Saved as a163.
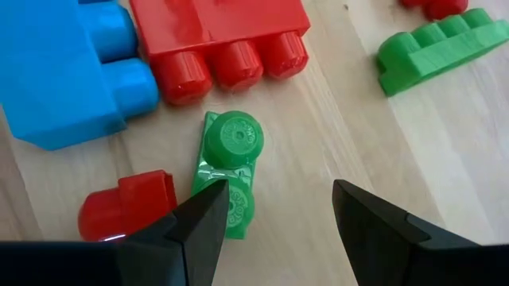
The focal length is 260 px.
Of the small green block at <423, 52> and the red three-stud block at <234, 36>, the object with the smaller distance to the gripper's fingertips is the red three-stud block.
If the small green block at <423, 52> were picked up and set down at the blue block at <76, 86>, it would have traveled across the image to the left.
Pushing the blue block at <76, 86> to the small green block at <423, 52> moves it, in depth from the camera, farther
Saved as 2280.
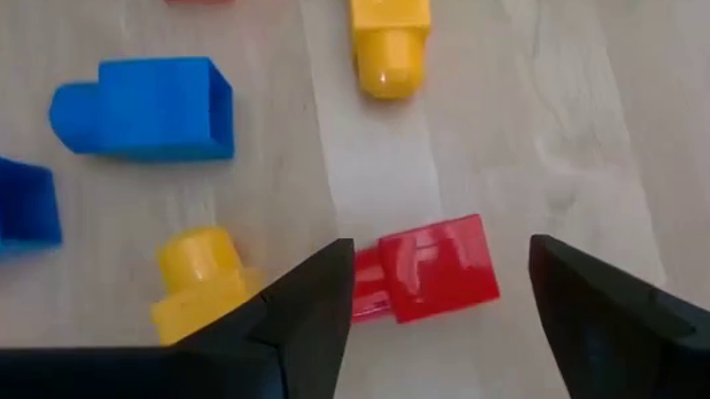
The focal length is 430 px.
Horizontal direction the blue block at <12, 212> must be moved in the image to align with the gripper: right.
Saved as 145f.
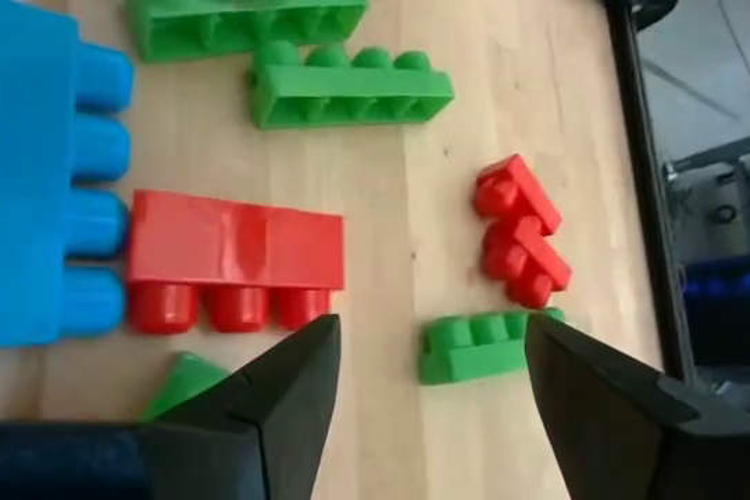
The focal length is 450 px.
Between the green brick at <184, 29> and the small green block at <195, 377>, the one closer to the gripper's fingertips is the small green block.
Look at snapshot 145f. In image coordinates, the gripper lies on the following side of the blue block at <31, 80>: right.
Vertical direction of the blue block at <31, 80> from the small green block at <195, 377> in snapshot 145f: up
